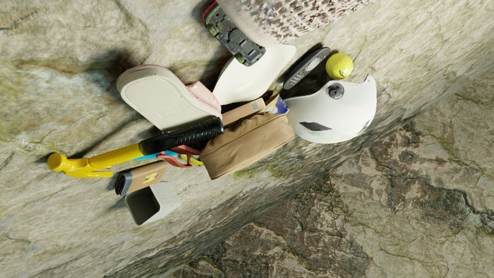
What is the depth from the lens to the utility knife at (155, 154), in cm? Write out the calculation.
Edge pixels: (132, 159), (177, 153)
Real size across the line of sight ≈ 10.2 cm
Size in pixels = √((177 - 132)² + (159 - 153)²) = 45 px
Focal length ≈ 350 px
Distance from the camera = focal length · real size / size in pixels = 350 · 10.2 / 45 = 79.3 cm
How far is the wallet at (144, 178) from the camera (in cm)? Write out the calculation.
Edge pixels: (114, 187), (167, 165)
Real size across the line of sight ≈ 13.8 cm
Size in pixels = √((167 - 114)² + (187 - 165)²) = 57 px
Distance from the camera = focal length · real size / size in pixels = 350 · 13.8 / 57 = 84.7 cm
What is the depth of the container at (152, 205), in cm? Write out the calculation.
Edge pixels: (129, 212), (176, 193)
Real size across the line of sight ≈ 13.6 cm
Size in pixels = √((176 - 129)² + (212 - 193)²) = 51 px
Distance from the camera = focal length · real size / size in pixels = 350 · 13.6 / 51 = 93.3 cm
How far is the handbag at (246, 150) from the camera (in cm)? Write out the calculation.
Edge pixels: (203, 164), (287, 118)
Real size across the line of sight ≈ 20.8 cm
Size in pixels = √((287 - 203)² + (164 - 118)²) = 96 px
Distance from the camera = focal length · real size / size in pixels = 350 · 20.8 / 96 = 75.8 cm
